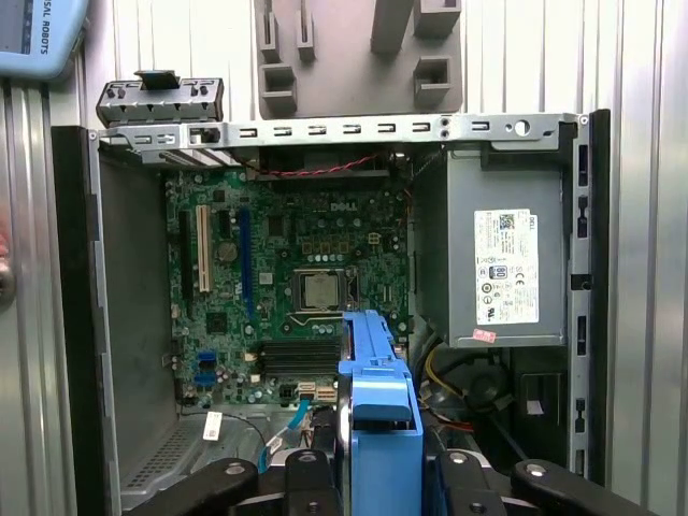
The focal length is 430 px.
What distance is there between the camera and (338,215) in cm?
42.7

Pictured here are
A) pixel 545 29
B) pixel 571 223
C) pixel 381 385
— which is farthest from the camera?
pixel 545 29

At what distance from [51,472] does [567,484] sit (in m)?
0.554

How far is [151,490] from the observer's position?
0.317 m

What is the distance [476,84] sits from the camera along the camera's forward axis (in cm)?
43.3

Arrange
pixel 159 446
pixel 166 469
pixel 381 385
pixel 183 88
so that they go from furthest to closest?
pixel 159 446, pixel 166 469, pixel 183 88, pixel 381 385

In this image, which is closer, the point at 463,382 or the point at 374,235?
the point at 374,235

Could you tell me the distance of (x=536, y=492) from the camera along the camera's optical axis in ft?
0.328

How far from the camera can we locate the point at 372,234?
41.7 centimetres

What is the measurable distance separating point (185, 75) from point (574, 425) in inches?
18.40

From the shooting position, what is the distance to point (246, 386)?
1.441 feet

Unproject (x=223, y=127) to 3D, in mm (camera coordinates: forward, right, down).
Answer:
(269, -77, -86)

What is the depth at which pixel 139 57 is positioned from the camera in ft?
1.436

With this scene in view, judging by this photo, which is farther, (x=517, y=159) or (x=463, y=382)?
(x=463, y=382)

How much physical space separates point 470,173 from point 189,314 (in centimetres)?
29.9

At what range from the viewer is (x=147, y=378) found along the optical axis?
1.277 ft

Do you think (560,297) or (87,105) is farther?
(87,105)

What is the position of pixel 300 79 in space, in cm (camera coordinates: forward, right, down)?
(42.8, -4.4, -18.6)

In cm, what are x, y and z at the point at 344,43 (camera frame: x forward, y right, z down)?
(42.6, 0.1, -22.1)

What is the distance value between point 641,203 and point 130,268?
501mm

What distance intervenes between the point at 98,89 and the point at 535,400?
50.2cm

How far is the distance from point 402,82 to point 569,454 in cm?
35.7

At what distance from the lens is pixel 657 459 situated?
45.5 centimetres
